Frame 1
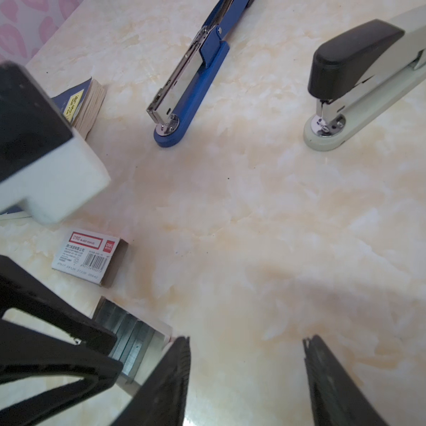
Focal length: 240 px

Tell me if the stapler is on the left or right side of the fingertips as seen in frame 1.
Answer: Right.
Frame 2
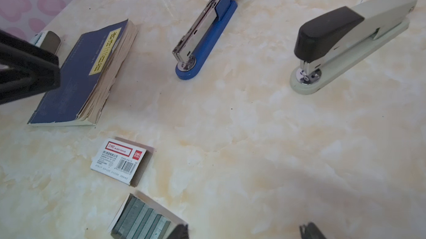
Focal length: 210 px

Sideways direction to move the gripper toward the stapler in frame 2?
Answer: Right.
